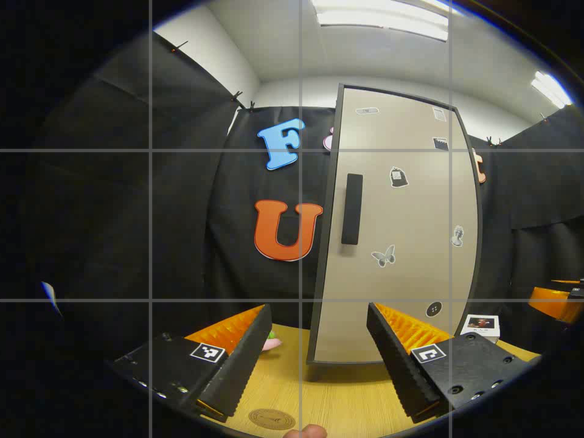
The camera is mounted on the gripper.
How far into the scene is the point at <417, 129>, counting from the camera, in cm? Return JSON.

{"result_cm": 35.3}

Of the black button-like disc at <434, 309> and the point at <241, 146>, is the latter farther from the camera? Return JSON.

{"result": true}

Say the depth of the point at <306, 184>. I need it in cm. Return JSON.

{"result_cm": 85.3}

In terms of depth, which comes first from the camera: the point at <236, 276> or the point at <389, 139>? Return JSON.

{"result": "point at <389, 139>"}

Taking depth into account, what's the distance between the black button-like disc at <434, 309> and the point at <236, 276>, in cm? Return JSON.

{"result_cm": 76.5}

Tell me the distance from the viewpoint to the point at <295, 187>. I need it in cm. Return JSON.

{"result_cm": 85.8}

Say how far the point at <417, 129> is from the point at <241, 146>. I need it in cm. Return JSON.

{"result_cm": 84.3}

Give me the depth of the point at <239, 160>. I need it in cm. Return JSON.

{"result_cm": 92.9}

